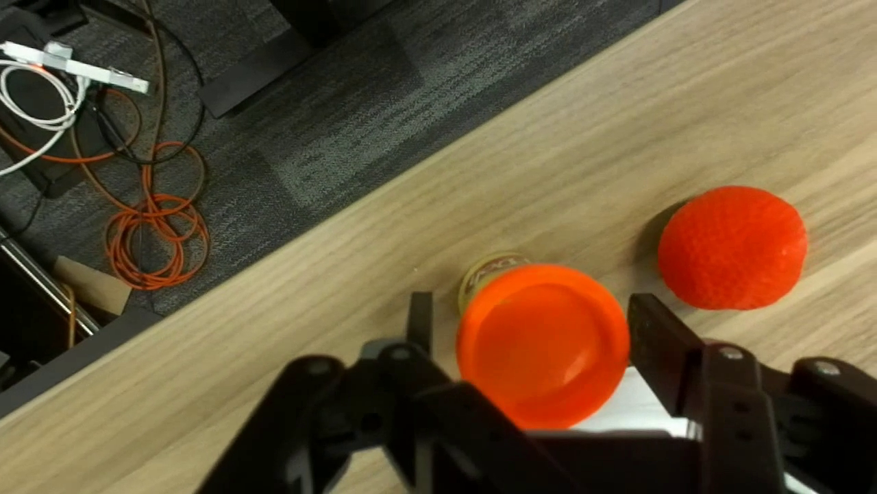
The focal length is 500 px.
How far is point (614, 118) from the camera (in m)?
0.188
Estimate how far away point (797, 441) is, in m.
0.114
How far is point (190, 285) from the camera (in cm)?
125.0
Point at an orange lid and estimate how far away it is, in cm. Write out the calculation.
Pixel: (540, 350)
Opposite edges: (457, 337), (629, 349)
Span in pixels = √((629 - 457)² + (349 - 337)²) = 172 px
Real span ≈ 5.1 cm
Distance = focal length × real span / span in pixels = 500 × 5.1 / 172 = 14.8 cm
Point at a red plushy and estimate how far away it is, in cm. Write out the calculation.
Pixel: (734, 247)
Opposite edges: (731, 309), (734, 186)
Span in pixels = √((734 - 731)² + (309 - 186)²) = 123 px
Real span ≈ 4.2 cm
Distance = focal length × real span / span in pixels = 500 × 4.2 / 123 = 17.1 cm
